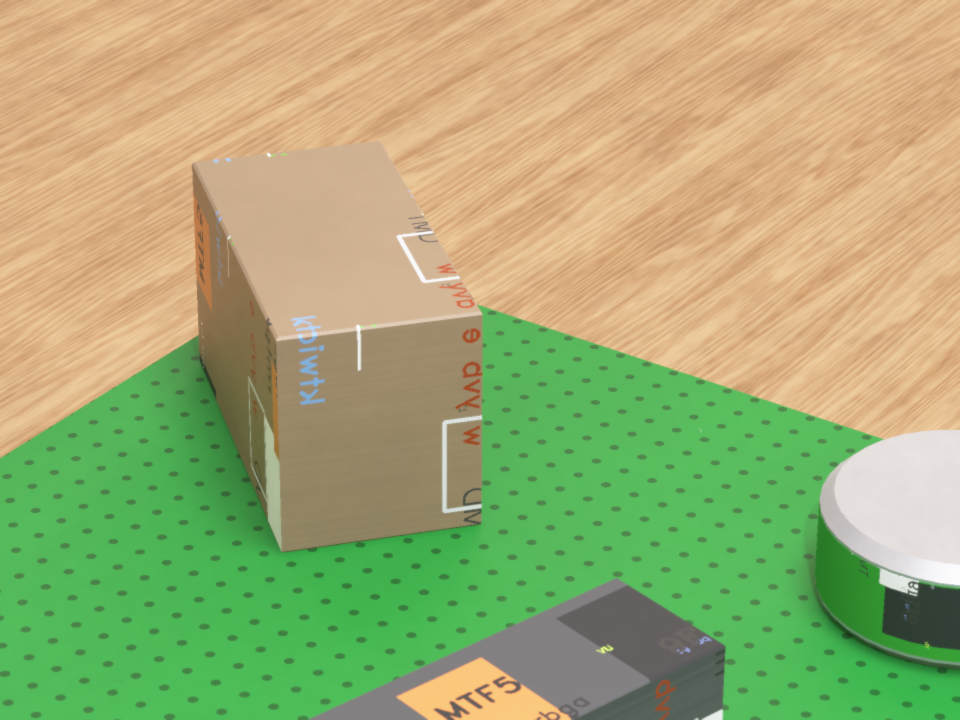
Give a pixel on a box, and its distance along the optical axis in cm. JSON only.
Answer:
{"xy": [338, 345], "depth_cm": 103.3}

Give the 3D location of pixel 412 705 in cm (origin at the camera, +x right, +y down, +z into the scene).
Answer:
(-1.8, 9.0, 92.1)

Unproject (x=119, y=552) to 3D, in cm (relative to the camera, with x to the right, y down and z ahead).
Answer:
(-10.9, 5.8, 106.3)

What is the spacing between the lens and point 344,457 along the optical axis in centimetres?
105.2

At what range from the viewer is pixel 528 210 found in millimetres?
2681

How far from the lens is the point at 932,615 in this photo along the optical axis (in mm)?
998

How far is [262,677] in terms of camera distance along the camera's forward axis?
39.55 inches

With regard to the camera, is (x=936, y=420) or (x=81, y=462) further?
(x=936, y=420)

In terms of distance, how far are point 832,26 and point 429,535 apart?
1972 millimetres

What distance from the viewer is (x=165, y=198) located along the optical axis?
106.15 inches

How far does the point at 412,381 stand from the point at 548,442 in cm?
8.9

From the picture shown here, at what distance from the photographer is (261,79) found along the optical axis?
2.889m

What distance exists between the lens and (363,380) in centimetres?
104.1

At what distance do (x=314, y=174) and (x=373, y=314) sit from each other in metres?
0.097

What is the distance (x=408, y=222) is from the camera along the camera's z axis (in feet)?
3.585

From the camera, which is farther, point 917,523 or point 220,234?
point 220,234

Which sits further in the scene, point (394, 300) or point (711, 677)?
point (394, 300)

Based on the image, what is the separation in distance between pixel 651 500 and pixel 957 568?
128 millimetres
